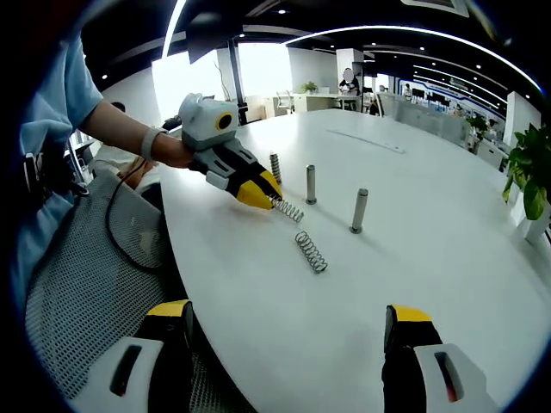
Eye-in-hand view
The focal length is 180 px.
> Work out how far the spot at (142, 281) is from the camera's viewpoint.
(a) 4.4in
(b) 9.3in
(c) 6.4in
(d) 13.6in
(c)
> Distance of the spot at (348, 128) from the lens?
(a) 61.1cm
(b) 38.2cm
(a)
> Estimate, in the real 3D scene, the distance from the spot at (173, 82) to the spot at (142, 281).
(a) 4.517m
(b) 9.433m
(a)
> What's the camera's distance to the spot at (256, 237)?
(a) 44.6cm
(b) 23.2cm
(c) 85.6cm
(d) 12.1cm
(b)
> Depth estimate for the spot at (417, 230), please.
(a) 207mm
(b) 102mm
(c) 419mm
(a)
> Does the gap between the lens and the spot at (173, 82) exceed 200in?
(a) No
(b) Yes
(a)
